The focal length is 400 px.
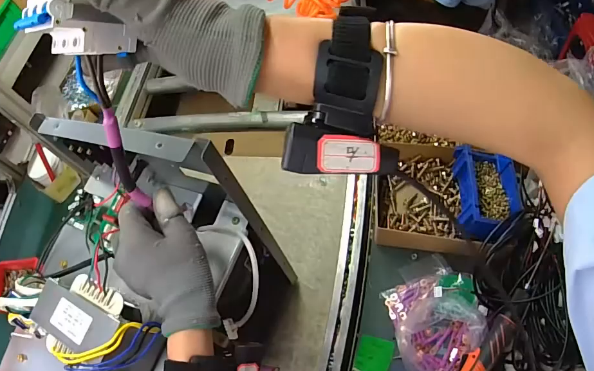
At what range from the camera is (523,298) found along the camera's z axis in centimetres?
56.2

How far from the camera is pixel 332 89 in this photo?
0.212m

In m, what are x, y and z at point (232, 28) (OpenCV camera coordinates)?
(-0.031, -0.087, 0.205)

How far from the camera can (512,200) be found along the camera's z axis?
1.995 feet

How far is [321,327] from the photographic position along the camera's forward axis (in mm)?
665

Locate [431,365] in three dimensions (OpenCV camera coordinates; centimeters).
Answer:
(23.8, 27.7, 58.0)

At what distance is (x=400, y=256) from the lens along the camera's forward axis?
2.262 ft

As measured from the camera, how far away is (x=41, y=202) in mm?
898

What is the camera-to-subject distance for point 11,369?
0.403m

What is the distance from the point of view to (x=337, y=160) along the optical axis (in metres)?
0.238

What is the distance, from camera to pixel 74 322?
1.036 feet
